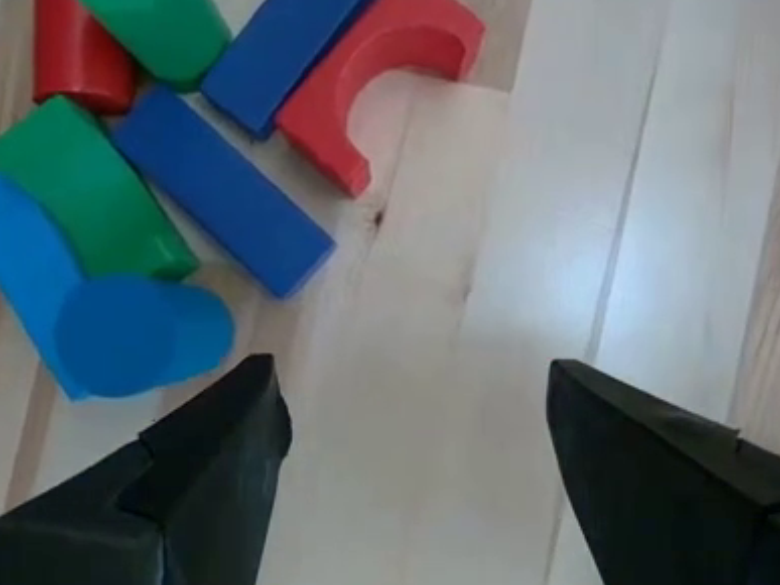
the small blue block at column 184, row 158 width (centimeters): 2.4
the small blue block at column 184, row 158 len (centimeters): 7.5
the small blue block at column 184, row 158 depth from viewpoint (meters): 0.201
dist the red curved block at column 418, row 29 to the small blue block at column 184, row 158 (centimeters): 8.0
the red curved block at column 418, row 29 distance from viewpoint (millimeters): 187
